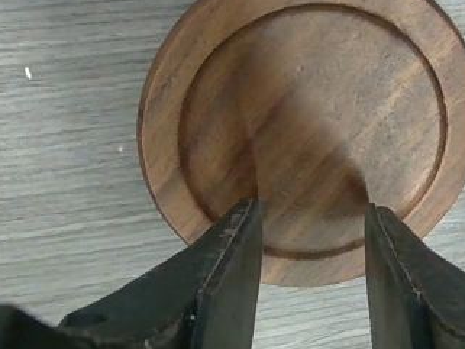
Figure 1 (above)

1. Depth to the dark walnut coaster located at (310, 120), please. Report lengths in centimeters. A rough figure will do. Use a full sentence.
From the lens, the dark walnut coaster located at (310, 120) is about 14 cm away.
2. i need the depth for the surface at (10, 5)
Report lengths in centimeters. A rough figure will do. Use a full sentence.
The surface at (10, 5) sits 14 cm from the camera.
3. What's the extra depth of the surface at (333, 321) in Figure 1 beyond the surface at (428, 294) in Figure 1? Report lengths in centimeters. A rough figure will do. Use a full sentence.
Relative to the camera, the surface at (333, 321) in Figure 1 is deeper than the surface at (428, 294) in Figure 1 by 9 cm.
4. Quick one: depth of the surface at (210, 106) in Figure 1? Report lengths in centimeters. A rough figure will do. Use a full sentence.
The surface at (210, 106) in Figure 1 has a depth from the camera of 14 cm.
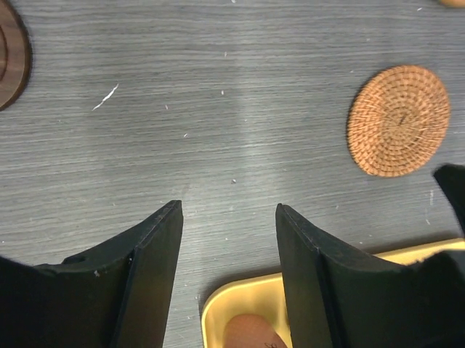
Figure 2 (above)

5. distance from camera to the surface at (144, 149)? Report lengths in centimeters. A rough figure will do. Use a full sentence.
From the lens, the surface at (144, 149) is about 21 cm away.
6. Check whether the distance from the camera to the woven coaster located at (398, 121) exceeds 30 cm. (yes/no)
no
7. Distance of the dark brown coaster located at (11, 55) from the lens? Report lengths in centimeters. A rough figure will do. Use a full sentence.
The distance between the camera and the dark brown coaster located at (11, 55) comes out to 18 cm.
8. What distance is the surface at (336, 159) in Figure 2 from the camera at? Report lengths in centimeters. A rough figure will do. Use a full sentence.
The surface at (336, 159) in Figure 2 sits 25 cm from the camera.
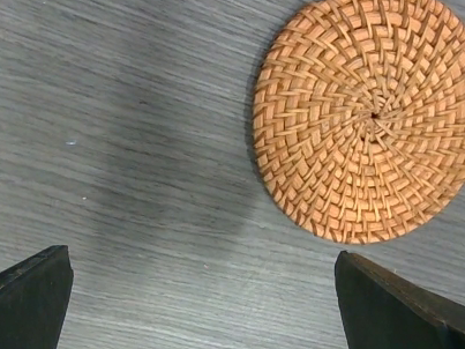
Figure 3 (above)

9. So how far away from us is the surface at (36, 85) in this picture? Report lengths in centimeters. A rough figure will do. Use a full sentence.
In this image, the depth of the surface at (36, 85) is roughly 17 cm.
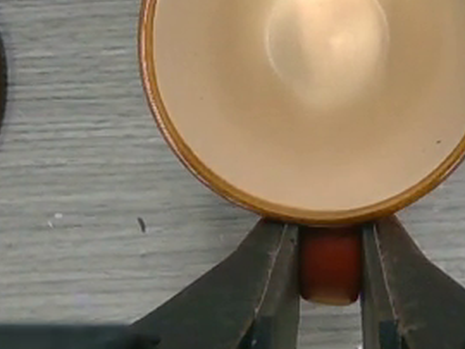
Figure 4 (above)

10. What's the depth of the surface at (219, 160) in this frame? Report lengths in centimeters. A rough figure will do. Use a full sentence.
The surface at (219, 160) appears at a camera distance of 12 cm.
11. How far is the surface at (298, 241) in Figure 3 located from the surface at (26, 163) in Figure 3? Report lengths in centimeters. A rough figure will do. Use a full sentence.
The Euclidean distance from the surface at (298, 241) in Figure 3 to the surface at (26, 163) in Figure 3 measures 12 cm.
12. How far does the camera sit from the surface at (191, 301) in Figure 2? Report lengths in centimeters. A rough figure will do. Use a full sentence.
The distance between the lens and the surface at (191, 301) in Figure 2 is 26 cm.
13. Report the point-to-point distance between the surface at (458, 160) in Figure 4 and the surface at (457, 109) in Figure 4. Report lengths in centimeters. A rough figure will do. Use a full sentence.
Going straight from the surface at (458, 160) in Figure 4 to the surface at (457, 109) in Figure 4 covers 1 cm.
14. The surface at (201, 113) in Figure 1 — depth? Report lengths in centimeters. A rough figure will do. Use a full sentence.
From where the picture was taken, the surface at (201, 113) in Figure 1 is about 14 cm away.
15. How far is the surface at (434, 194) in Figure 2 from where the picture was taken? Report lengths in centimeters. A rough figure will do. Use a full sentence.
The range from the camera to the surface at (434, 194) in Figure 2 is 28 cm.
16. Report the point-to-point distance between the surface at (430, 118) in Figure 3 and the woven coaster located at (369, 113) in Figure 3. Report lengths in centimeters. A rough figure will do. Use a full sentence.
As the crow flies, the surface at (430, 118) in Figure 3 to the woven coaster located at (369, 113) in Figure 3 is 3 cm.
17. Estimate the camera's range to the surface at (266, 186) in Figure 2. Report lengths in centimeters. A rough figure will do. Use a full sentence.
The estimated depth of the surface at (266, 186) in Figure 2 from the camera is 24 cm.
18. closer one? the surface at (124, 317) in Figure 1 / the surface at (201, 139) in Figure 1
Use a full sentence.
In the comparison between the surface at (124, 317) in Figure 1 and the surface at (201, 139) in Figure 1, the closer to the camera is the surface at (124, 317) in Figure 1.
